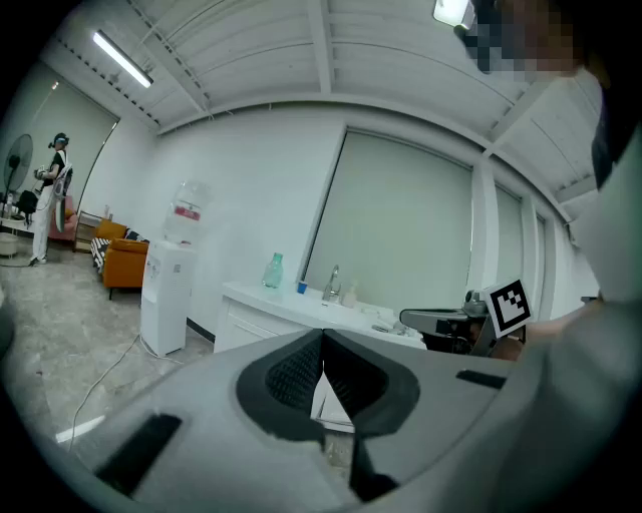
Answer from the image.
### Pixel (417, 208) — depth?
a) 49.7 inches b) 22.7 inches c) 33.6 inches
a

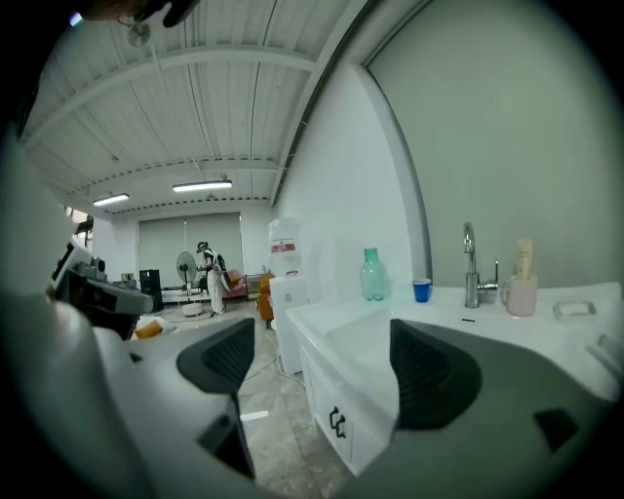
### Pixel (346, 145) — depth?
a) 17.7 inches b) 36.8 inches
b

